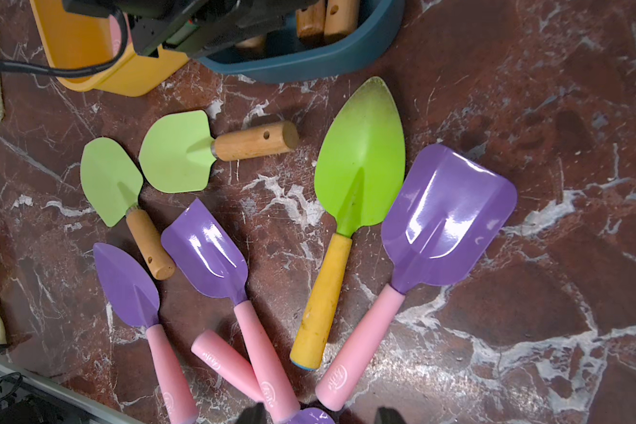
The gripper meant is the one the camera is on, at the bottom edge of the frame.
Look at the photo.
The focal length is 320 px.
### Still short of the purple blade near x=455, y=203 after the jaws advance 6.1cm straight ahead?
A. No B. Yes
B. Yes

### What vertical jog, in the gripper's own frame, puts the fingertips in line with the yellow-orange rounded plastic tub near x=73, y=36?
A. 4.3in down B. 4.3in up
B. 4.3in up

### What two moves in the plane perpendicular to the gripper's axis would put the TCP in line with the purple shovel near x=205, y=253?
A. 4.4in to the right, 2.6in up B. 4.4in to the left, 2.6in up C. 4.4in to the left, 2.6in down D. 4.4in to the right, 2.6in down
C. 4.4in to the left, 2.6in down

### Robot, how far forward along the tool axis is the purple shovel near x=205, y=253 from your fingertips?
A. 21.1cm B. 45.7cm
A. 21.1cm

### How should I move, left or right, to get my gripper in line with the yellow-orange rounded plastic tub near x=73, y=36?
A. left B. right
A. left

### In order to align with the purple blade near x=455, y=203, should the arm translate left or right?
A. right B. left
A. right

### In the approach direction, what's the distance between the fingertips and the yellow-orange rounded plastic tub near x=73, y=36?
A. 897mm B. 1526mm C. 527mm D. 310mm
D. 310mm

